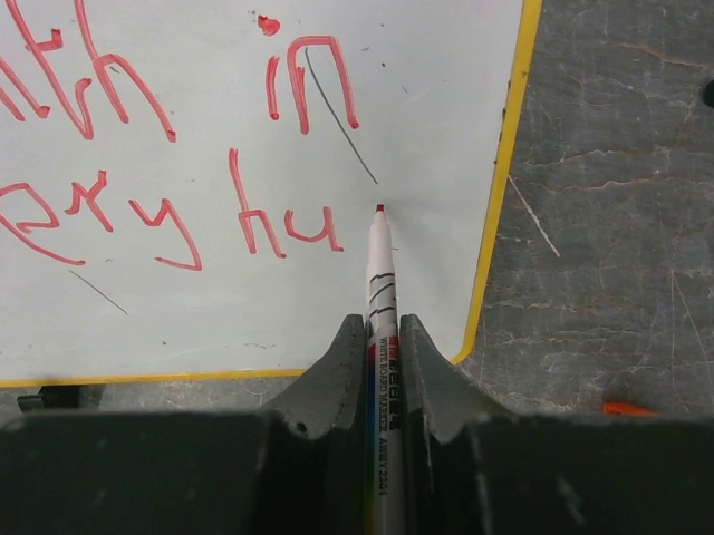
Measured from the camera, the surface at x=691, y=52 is 30.4 cm away.
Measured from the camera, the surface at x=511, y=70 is 14.5 cm away.
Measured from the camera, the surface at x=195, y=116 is 16.1 cm away.
